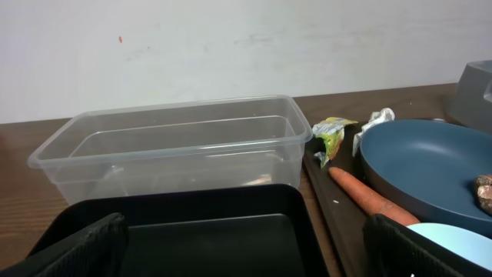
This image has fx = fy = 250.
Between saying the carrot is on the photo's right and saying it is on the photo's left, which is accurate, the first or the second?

The first

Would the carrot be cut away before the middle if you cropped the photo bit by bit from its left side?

No

